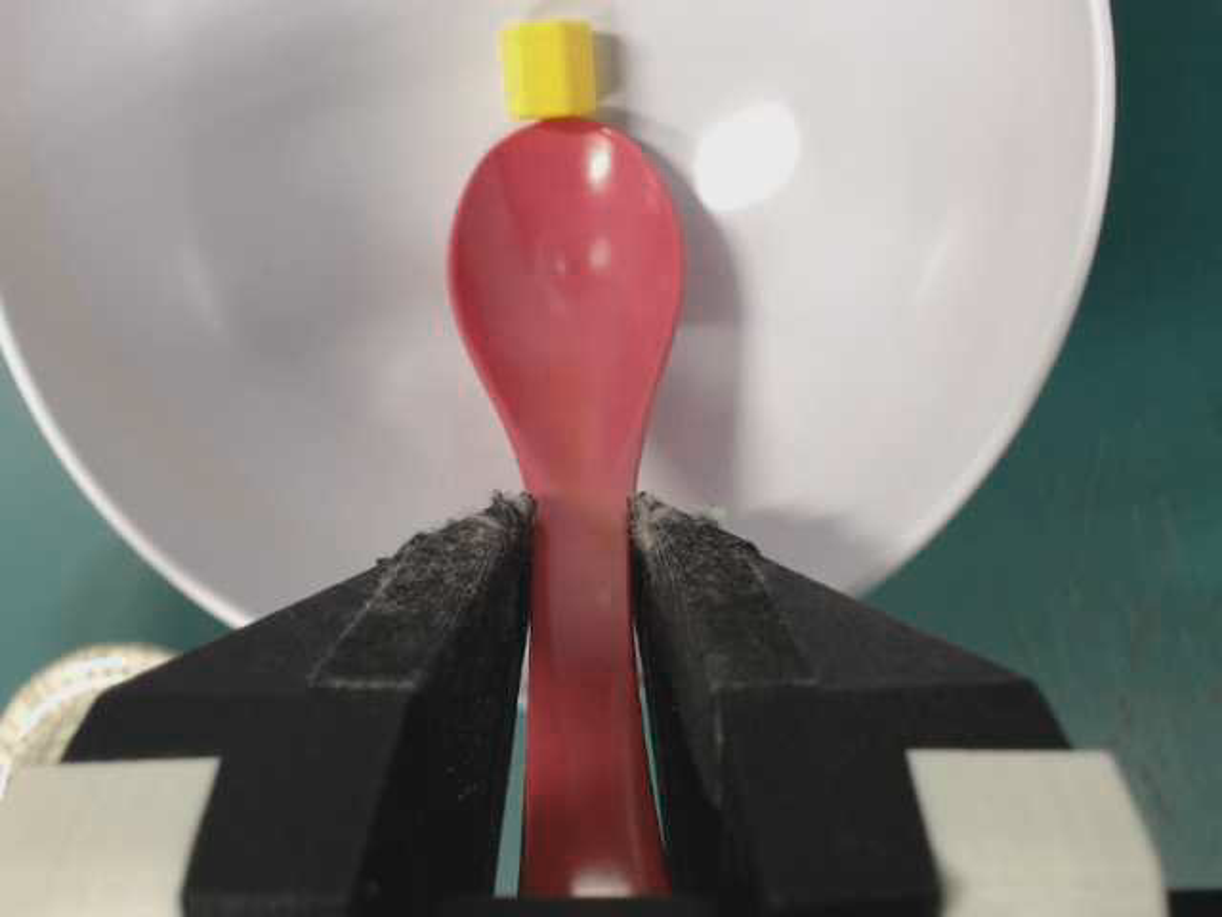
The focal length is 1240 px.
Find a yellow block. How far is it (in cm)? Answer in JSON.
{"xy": [545, 56], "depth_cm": 19.6}
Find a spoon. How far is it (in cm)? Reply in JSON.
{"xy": [566, 247], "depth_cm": 18.9}
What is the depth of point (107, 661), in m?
0.22
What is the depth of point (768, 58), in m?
0.20
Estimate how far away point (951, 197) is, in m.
0.18
